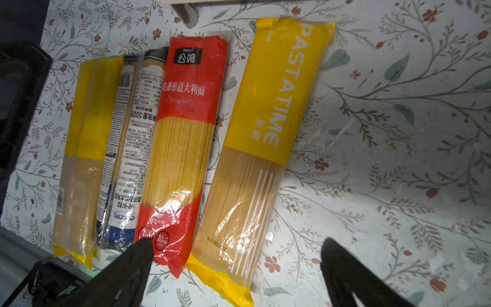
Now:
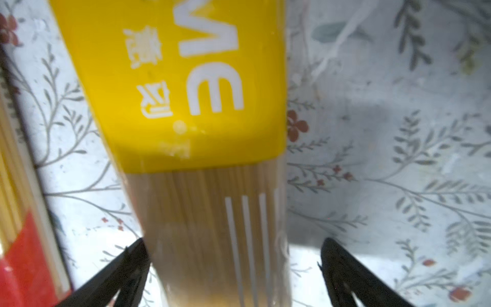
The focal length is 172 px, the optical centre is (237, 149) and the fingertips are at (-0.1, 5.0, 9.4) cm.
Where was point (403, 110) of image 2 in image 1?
[369, 161]
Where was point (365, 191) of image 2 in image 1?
[359, 199]
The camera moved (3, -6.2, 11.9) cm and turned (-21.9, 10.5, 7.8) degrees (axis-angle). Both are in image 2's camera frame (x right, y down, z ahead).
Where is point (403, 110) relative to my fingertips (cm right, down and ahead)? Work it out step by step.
In image 1: (369, 161)
Lens distortion: small
With the camera's turn undone = (369, 161) rotated by (21.9, -10.5, -7.8) degrees = (327, 80)
Disparity in x = 327 - 403 = -76 px
Pixels from centre = 327 - 237 = 90 px
Depth = (focal length * move right - pixels from centre * move ahead) / disparity = (172 * 3 - 90 * 11.9) / (-76) = (516 - 1071) / (-76) = -555 / (-76) = 7.3 cm
Right of the camera = (x - centre x) * depth / focal length = (403 - 237) * 7.3 / 172 = 7.0 cm
Down from the camera = (y - centre y) * depth / focal length = (110 - 149) * 7.3 / 172 = -1.7 cm
Offset = (right, down, depth) - fingertips = (7.0, -1.7, 7.3) - (-0.1, 5.0, 9.4) = (7.1, -6.7, -2.1) cm
Between the fingers? no
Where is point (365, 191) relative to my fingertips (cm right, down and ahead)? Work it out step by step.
In image 1: (359, 199)
Lens distortion: small, but non-square pixels can throw off triangulation
Depth ≈ 8.8 cm
Right of the camera ≈ 6.6 cm
Down from the camera ≈ 2.0 cm
Offset = (right, down, depth) - fingertips = (6.6, 2.0, 8.8) - (-0.1, 5.0, 9.4) = (6.7, -3.0, -0.6) cm
Between the fingers? no
